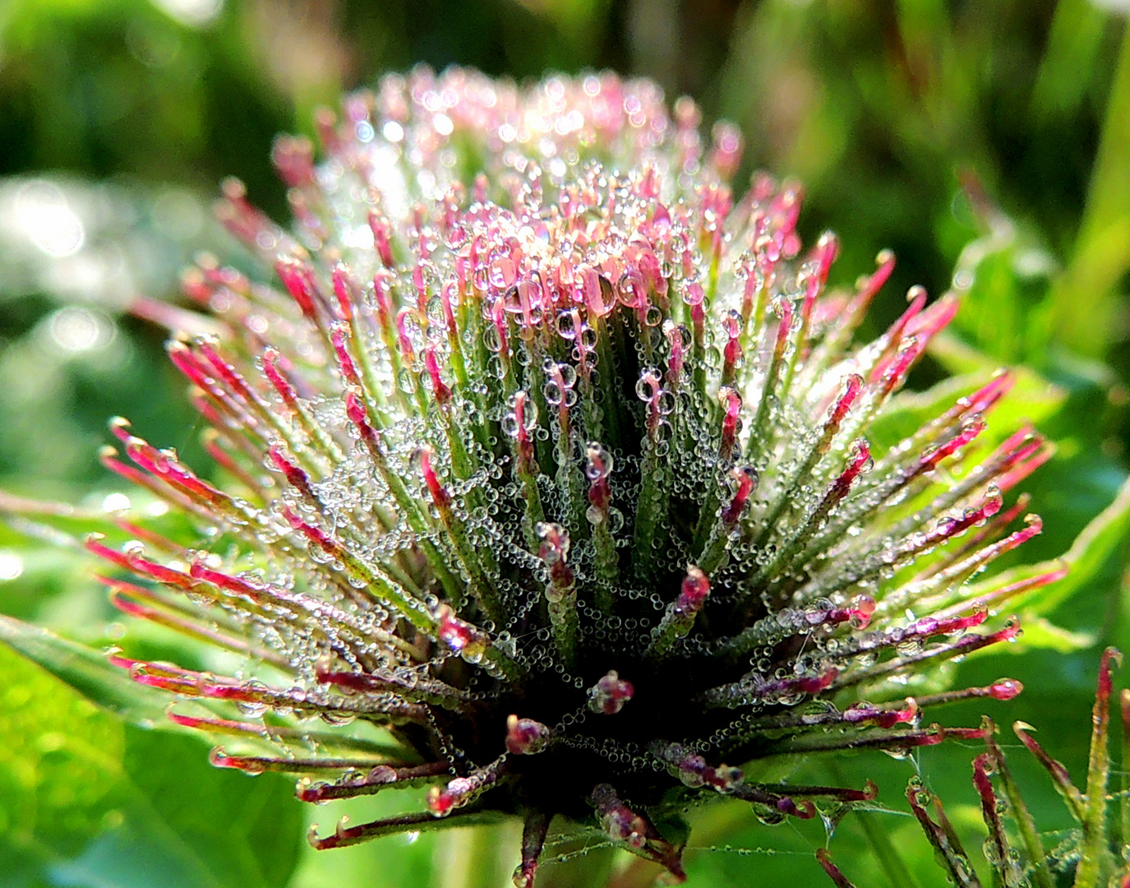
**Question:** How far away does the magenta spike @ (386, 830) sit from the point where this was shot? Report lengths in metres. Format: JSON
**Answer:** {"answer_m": 0.049}

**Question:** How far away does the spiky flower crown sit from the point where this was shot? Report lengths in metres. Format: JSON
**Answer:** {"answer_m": 0.051}

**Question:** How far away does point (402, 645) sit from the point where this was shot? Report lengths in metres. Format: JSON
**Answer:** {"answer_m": 0.051}

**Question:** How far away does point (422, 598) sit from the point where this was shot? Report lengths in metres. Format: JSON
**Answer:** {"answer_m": 0.053}

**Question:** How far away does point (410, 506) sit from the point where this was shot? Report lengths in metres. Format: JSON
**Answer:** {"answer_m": 0.052}

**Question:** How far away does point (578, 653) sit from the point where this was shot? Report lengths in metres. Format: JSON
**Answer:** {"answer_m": 0.052}

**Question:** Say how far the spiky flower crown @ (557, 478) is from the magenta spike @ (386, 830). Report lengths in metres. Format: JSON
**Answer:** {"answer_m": 0.012}

